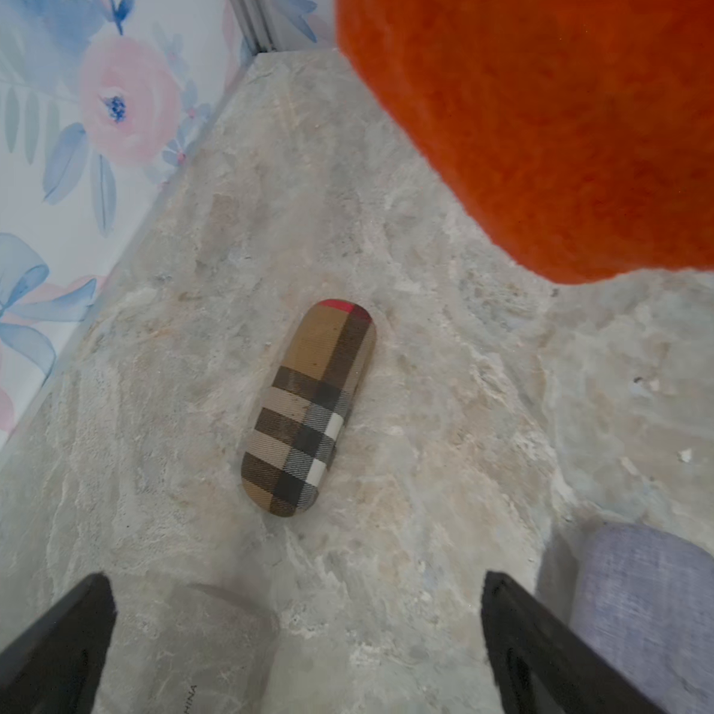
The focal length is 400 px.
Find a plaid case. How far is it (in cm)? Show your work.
Pixel: (290, 450)
Opposite edges: (267, 510), (346, 301)
Apparent size = sqrt((346 - 267)**2 + (510 - 301)**2) = 223 px
Real size ~ 15.8 cm
Distance = focal length * real size / apparent size = 400 * 15.8 / 223 = 28.3 cm
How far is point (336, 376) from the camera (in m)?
0.298
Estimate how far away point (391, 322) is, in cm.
33.8
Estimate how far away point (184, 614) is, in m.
0.263
